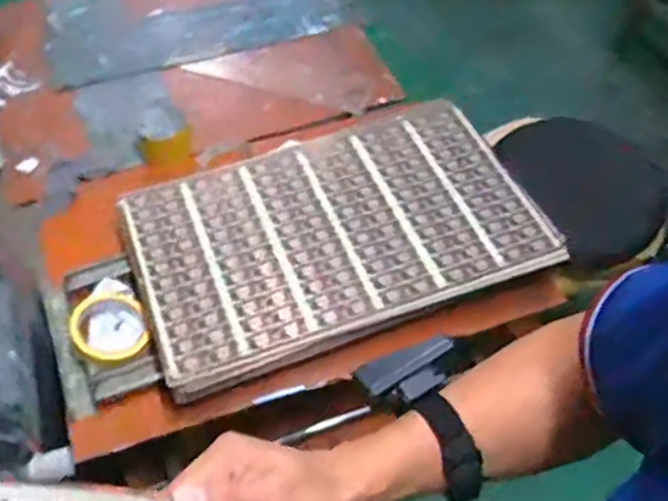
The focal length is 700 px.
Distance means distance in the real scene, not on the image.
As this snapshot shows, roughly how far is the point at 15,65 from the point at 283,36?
479 millimetres

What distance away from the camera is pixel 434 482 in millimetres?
449

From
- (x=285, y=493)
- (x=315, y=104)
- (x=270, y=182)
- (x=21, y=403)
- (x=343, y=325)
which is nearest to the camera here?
(x=285, y=493)

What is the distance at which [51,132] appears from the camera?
1.122 metres

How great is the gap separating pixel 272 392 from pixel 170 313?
159 mm

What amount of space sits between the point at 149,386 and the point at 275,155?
1.199 ft

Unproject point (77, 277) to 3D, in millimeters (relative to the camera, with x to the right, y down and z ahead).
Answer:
(-343, 37, 934)

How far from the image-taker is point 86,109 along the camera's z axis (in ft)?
3.826

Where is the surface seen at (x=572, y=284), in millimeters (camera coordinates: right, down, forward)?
(357, 50, 1052)

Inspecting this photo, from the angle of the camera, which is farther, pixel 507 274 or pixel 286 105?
pixel 286 105

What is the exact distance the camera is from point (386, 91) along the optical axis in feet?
3.956

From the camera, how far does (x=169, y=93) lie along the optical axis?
1.211 metres

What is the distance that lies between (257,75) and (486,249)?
556 mm

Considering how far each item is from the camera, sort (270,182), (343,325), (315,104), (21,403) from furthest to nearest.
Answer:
(315,104) > (270,182) > (343,325) > (21,403)

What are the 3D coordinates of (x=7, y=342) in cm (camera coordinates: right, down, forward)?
(-35.4, 10.0, 75.7)

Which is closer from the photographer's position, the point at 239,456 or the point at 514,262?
the point at 239,456

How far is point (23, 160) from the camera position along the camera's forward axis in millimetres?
1096

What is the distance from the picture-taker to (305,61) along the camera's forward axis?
4.037 feet

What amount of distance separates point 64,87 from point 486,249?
31.11 inches

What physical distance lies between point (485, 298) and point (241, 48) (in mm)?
657

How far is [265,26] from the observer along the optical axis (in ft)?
4.204

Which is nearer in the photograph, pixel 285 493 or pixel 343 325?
pixel 285 493

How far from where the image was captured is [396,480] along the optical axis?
43.9 centimetres
